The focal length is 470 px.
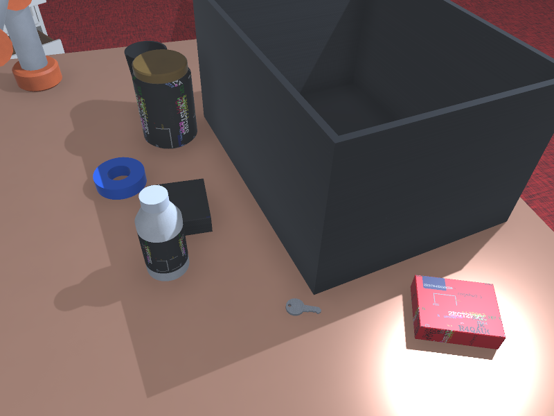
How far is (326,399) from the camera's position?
46.7 cm

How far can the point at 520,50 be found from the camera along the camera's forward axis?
21.51 inches

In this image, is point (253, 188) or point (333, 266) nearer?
point (333, 266)

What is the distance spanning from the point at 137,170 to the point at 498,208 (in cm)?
49.2

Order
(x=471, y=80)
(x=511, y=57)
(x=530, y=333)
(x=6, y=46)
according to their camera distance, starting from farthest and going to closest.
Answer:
(x=6, y=46), (x=471, y=80), (x=511, y=57), (x=530, y=333)

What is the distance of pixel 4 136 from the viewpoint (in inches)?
29.71

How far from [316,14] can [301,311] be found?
48.8 centimetres

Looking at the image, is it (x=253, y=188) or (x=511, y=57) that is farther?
(x=253, y=188)

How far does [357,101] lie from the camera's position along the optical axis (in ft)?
2.789

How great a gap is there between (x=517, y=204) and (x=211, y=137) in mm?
471

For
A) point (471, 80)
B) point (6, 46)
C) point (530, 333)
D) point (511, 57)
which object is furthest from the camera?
point (6, 46)

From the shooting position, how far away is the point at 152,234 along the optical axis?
505 mm

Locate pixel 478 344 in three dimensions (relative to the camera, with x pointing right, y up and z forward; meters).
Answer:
(0.216, -0.146, 0.507)

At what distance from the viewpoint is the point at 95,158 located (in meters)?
0.721

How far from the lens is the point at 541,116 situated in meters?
0.512

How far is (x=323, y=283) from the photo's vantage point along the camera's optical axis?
0.547m

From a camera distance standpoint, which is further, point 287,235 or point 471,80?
point 471,80

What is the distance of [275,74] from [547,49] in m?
2.553

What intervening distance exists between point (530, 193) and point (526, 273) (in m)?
1.244

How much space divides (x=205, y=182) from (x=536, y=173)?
1.509m

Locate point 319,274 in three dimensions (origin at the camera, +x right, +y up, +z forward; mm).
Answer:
(48, -74, 529)

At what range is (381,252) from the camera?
0.556 metres

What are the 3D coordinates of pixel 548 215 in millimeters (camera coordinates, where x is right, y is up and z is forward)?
(917, -27, 1597)
